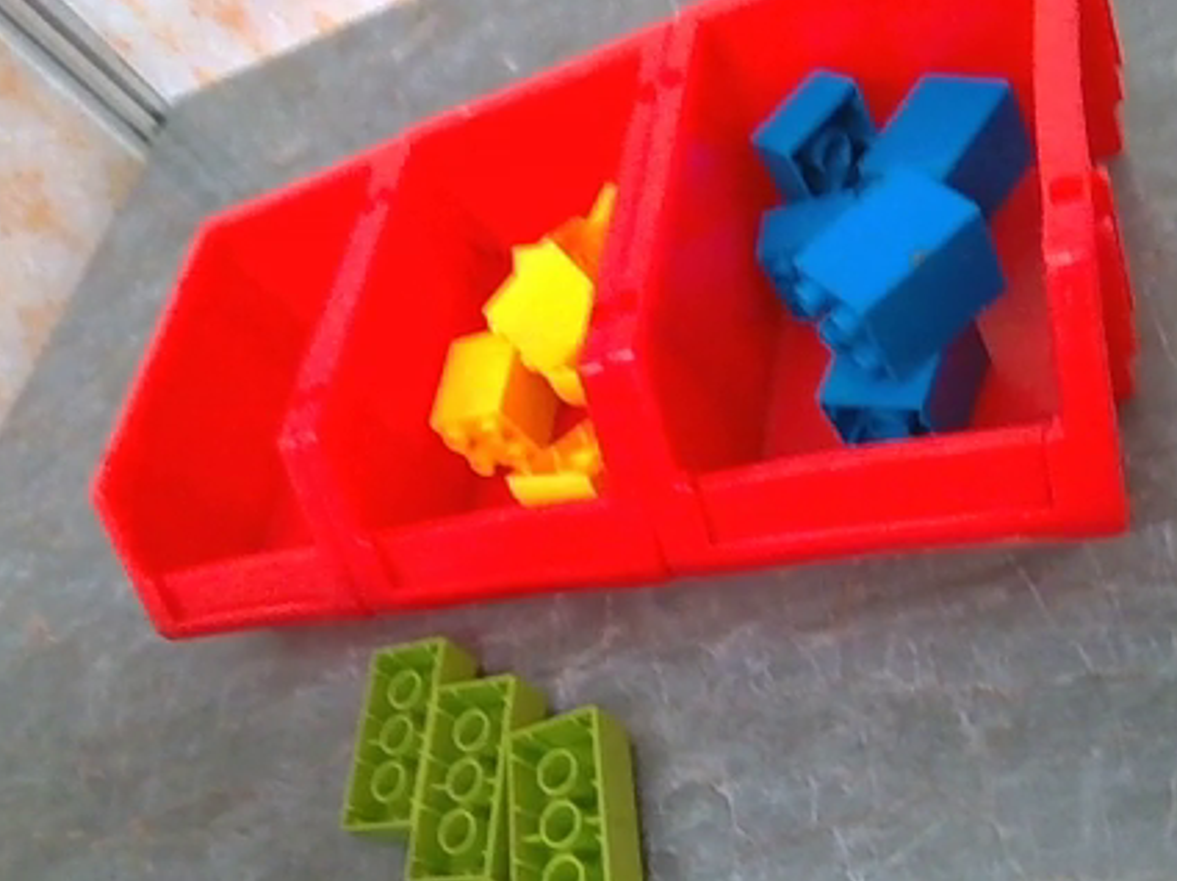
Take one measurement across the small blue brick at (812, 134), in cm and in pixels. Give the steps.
True span: about 3.2 cm
Edge pixels: (782, 103), (854, 176)
Apparent span = sqrt((854 - 782)^2 + (176 - 103)^2) = 103 px
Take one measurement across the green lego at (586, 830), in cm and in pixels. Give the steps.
True span: about 3.7 cm
Edge pixels: (510, 837), (637, 826)
Apparent span = sqrt((637 - 510)^2 + (837 - 826)^2) = 127 px
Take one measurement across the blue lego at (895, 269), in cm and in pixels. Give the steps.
True span: about 4.4 cm
Edge pixels: (845, 214), (957, 337)
Apparent span = sqrt((957 - 845)^2 + (337 - 214)^2) = 166 px
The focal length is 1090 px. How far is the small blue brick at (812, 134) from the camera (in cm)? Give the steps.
Distance from the camera = focal length * true span / apparent span = 1090 * 3.2 / 103 = 33.9 cm
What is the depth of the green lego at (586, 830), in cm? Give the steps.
Distance from the camera = focal length * true span / apparent span = 1090 * 3.7 / 127 = 31.8 cm
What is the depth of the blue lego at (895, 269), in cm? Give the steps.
Distance from the camera = focal length * true span / apparent span = 1090 * 4.4 / 166 = 28.9 cm
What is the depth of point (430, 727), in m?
0.344
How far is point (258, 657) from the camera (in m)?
0.450
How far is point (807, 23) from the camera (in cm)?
33.0
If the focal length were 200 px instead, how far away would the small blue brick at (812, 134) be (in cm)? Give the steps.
Distance from the camera = focal length * true span / apparent span = 200 * 3.2 / 103 = 6.2 cm
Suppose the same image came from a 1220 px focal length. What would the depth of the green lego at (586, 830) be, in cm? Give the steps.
Distance from the camera = focal length * true span / apparent span = 1220 * 3.7 / 127 = 35.5 cm
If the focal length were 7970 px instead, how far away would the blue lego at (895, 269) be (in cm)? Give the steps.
Distance from the camera = focal length * true span / apparent span = 7970 * 4.4 / 166 = 211.3 cm
